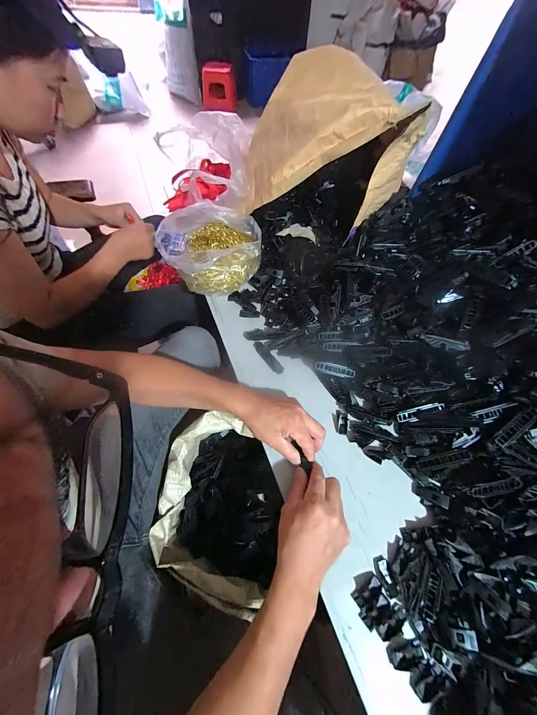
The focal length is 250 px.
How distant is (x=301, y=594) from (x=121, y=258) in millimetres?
716

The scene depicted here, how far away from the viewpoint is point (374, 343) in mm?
470

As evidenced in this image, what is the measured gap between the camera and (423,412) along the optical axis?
1.330 ft

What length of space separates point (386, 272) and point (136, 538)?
0.682 meters

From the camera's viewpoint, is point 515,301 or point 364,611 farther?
point 515,301

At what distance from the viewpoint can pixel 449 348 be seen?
419 mm

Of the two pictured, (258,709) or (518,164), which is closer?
(258,709)

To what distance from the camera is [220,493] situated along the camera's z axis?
1.688 ft

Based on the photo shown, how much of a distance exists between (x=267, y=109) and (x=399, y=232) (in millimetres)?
450

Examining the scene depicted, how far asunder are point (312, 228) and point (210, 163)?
15.76 inches

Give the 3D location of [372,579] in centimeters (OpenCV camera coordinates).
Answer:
(14.1, 30.1, 34.1)

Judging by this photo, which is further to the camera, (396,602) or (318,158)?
(318,158)

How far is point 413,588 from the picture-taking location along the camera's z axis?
331 millimetres

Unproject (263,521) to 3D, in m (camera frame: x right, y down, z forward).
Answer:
(-0.011, 0.320, 0.489)

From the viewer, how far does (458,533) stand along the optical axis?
35.2 centimetres

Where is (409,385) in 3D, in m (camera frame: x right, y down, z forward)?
(0.242, 0.047, 0.430)

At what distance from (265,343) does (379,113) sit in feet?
1.473

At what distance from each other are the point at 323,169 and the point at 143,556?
0.872m

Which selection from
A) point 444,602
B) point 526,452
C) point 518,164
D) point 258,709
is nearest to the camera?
point 258,709

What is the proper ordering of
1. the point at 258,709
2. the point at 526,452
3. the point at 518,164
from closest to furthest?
the point at 258,709 < the point at 526,452 < the point at 518,164

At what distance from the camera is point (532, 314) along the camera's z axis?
0.403 metres

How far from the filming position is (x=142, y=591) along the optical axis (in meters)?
0.399

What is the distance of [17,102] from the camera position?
0.381 meters
